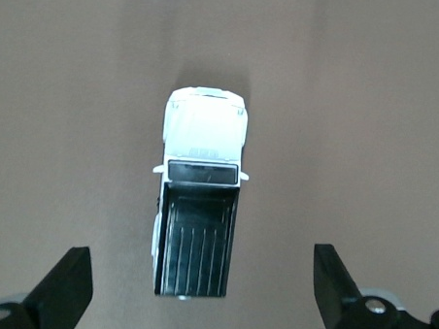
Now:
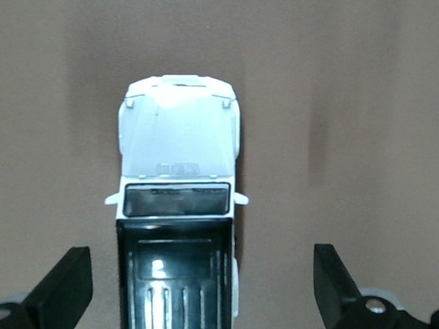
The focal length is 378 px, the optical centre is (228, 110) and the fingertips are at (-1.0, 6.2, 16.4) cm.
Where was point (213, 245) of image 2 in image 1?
[226, 204]
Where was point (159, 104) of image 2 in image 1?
[195, 107]
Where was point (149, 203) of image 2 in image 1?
[184, 173]
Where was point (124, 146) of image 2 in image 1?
[168, 134]
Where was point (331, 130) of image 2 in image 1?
[309, 136]
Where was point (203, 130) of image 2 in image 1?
[223, 128]
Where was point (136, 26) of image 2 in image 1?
[178, 50]
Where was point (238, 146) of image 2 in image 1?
[244, 140]
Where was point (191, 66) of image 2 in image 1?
[214, 81]
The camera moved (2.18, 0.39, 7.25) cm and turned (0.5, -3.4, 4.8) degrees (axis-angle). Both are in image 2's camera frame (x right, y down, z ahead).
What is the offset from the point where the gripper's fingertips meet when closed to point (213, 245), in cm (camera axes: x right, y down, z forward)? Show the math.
Same point in image 1: (226, 204)
Lens distortion: small
Corrected for the turn = (226, 204) rotated by (-0.5, 3.4, -4.8) degrees = (256, 207)
Shift in x = 256 − 213 = 43 px
Pixels from centre = 256 − 228 = 28 px
Depth = (focal length × move right − pixels from centre × move ahead) / shift = (378 × 2.18 − 28 × 7.25) / 43 = (824.04 − 203) / 43 = 621.04 / 43 = 14.4 cm
Right of the camera = (x − centre x) × depth / focal length = (213 − 228) × 14.4 / 378 = -0.6 cm
Down from the camera = (y − centre y) × depth / focal length = (245 − 110) × 14.4 / 378 = 5.1 cm
Offset = (right, down, depth) − fingertips = (-0.6, 5.1, 14.4) − (-1.0, 6.2, 16.4) = (0.4, -1.1, -2.0) cm
Between the fingers? maybe
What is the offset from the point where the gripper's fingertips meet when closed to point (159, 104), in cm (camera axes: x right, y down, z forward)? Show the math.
Same point in image 1: (195, 107)
Lens distortion: small
Corrected for the turn = (195, 107) rotated by (-0.5, 3.4, -4.8) degrees = (217, 112)
Shift in x = 217 − 159 = 58 px
Pixels from centre = 217 − 228 = -11 px
Depth = (focal length × move right − pixels from centre × move ahead) / shift = (378 × 2.18 − (-11) × 7.25) / 58 = (824.04 − (-79.75)) / 58 = 903.79 / 58 = 15.6 cm
Right of the camera = (x − centre x) × depth / focal length = (159 − 228) × 15.6 / 378 = -2.8 cm
Down from the camera = (y − centre y) × depth / focal length = (104 − 110) × 15.6 / 378 = -0.2 cm
Offset = (right, down, depth) − fingertips = (-2.8, -0.2, 15.6) − (-1.0, 6.2, 16.4) = (-1.8, -6.4, -0.8) cm
Between the fingers? no
